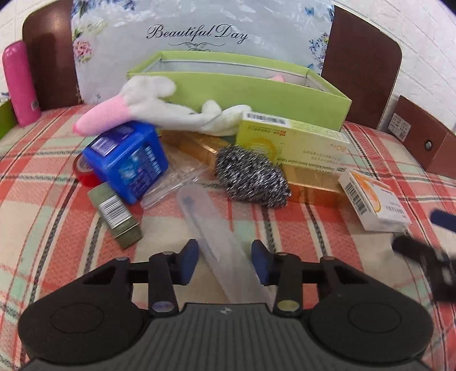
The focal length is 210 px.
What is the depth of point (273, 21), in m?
0.27
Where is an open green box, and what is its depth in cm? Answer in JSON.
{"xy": [256, 94], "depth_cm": 21.6}
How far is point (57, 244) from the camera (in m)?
0.14
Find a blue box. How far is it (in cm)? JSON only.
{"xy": [128, 160], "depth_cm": 15.2}
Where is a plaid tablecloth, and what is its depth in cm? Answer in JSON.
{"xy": [51, 171], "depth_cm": 19.6}
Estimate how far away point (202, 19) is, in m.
0.26
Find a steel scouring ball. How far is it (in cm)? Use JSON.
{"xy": [251, 177], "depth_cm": 17.4}
